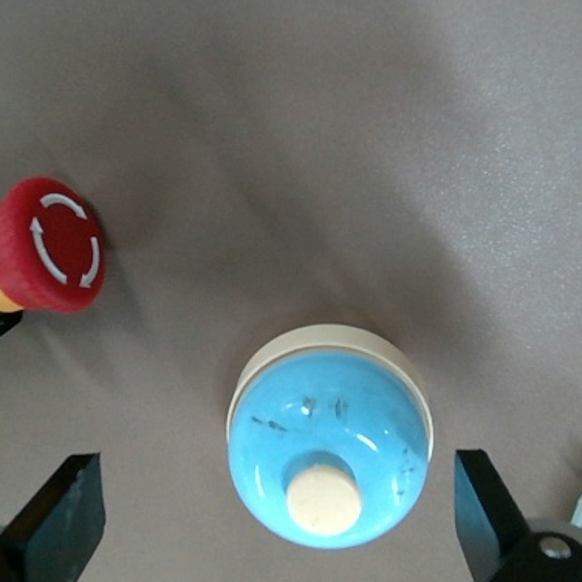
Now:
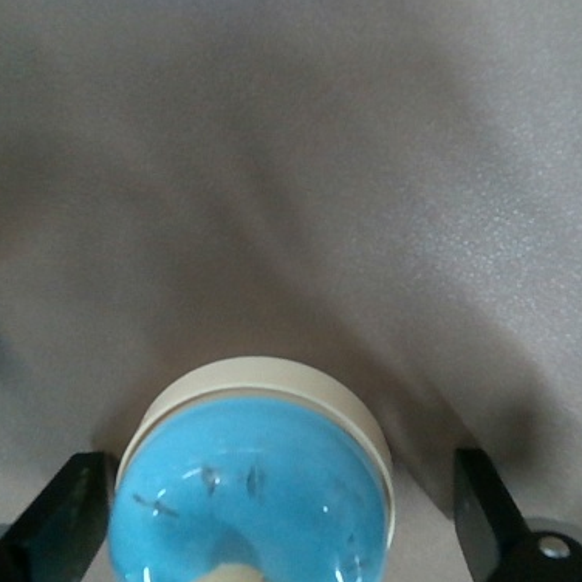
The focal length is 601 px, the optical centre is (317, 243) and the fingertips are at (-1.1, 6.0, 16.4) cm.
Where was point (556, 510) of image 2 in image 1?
[553, 445]
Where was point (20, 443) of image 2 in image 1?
[159, 384]
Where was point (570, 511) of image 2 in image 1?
[563, 446]
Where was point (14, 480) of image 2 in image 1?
[156, 412]
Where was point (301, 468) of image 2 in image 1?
[370, 401]
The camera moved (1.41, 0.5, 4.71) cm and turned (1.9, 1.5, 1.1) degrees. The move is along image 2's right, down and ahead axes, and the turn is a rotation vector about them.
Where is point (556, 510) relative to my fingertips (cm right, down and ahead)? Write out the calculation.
Same point in image 1: (553, 445)
Lens distortion: small
Without the rotation = (553, 445) rotated by (-1.9, -1.5, -1.1) degrees = (542, 461)
Disparity in y = 461 - 510 = -49 px
Pixels from centre = 461 - 243 = 218 px
Depth = (focal length * move down - pixels from centre * move ahead) / disparity = (601 * 0.5 - 218 * 4.71) / (-49) = (300.5 - 1026.78) / (-49) = -726.28 / (-49) = 14.8 cm
Right of the camera = (x - centre x) * depth / focal length = (556 - 317) * 14.8 / 601 = 5.9 cm
Down from the camera = (y - centre y) * depth / focal length = (510 - 243) * 14.8 / 601 = 6.6 cm
From the fingertips = (right, down, depth) - fingertips = (5.9, 6.6, 14.8) - (-1.1, 6.0, 16.4) = (7.0, 0.6, -1.6) cm
Between the fingers? no
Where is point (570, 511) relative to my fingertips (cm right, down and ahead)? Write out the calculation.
Same point in image 1: (563, 446)
Lens distortion: small
Without the rotation = (563, 446) rotated by (-1.9, -1.5, -1.1) degrees = (552, 462)
Disparity in y = 462 - 511 = -49 px
Pixels from centre = 462 - 243 = 219 px
Depth = (focal length * move down - pixels from centre * move ahead) / disparity = (601 * 0.5 - 219 * 4.71) / (-49) = (300.5 - 1031.49) / (-49) = -730.99 / (-49) = 14.9 cm
Right of the camera = (x - centre x) * depth / focal length = (570 - 317) * 14.9 / 601 = 6.3 cm
Down from the camera = (y - centre y) * depth / focal length = (511 - 243) * 14.9 / 601 = 6.6 cm
From the fingertips = (right, down, depth) - fingertips = (6.3, 6.6, 14.9) - (-1.1, 6.0, 16.4) = (7.4, 0.6, -1.5) cm
Between the fingers? no
